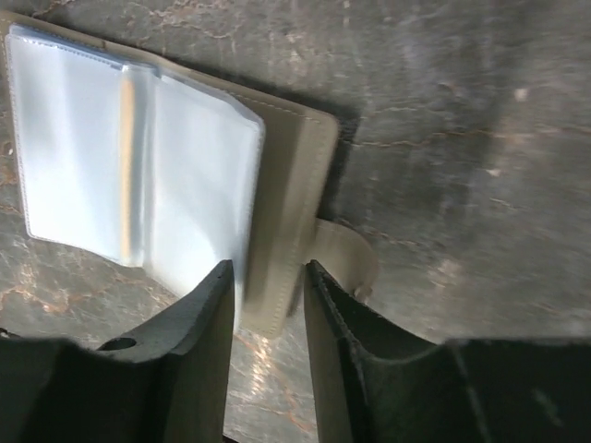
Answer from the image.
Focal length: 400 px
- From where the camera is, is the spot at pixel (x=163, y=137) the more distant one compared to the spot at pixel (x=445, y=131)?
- yes
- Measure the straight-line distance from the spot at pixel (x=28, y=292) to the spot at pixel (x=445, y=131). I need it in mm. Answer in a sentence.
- The 3D distance between the spot at pixel (x=28, y=292) and the spot at pixel (x=445, y=131) comes to 269 millimetres.
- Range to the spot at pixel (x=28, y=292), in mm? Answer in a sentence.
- From where the picture was taken, the spot at pixel (x=28, y=292) is about 254 millimetres away.
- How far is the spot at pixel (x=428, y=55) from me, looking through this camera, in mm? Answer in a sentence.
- The spot at pixel (x=428, y=55) sits 122 millimetres from the camera.
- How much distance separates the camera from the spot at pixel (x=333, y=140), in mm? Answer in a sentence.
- From the lens, the spot at pixel (x=333, y=140) is about 142 millimetres away.
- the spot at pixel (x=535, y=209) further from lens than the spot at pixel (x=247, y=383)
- no
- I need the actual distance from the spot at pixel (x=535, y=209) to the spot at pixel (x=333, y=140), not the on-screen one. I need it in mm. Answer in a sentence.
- From the spot at pixel (x=535, y=209) to the spot at pixel (x=333, y=140) it is 68 millimetres.
